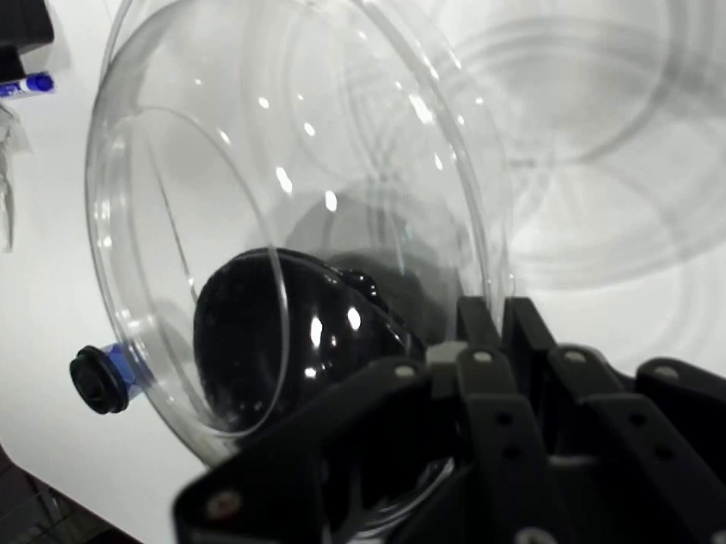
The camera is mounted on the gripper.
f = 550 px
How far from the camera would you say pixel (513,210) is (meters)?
approx. 0.367 m
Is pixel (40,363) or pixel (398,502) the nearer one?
pixel (398,502)
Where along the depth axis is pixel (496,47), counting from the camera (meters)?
approx. 0.328 m
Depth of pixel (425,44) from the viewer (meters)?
approx. 0.350 m
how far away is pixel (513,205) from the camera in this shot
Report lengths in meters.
approx. 0.365 m
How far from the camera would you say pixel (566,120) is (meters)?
approx. 0.322 m
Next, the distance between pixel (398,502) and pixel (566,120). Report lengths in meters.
approx. 0.269 m
